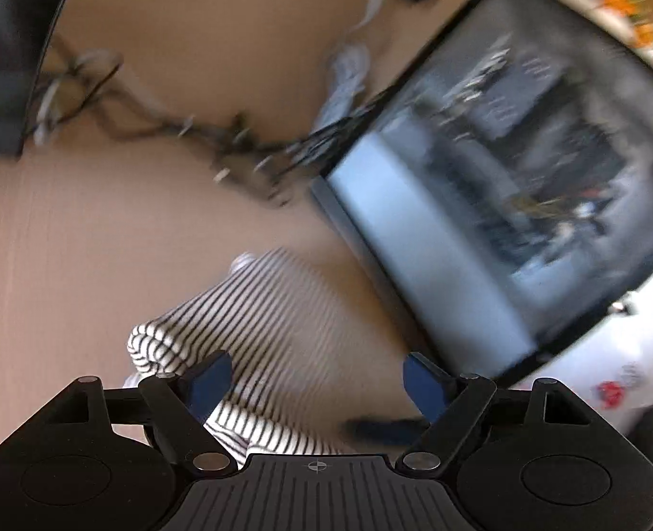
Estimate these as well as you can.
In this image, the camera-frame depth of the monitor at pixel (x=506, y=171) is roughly 32.9 centimetres.
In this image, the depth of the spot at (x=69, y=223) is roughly 20.7 centimetres.
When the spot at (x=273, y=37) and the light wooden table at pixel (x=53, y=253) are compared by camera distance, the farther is the spot at (x=273, y=37).
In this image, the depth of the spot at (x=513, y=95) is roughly 30.9 centimetres.
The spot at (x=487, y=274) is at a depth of 32.9 centimetres.
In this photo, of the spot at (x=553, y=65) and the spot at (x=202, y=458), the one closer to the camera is the spot at (x=202, y=458).
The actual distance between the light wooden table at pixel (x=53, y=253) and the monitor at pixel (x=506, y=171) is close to 40.6 centimetres.
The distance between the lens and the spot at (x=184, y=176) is 32.7 centimetres.
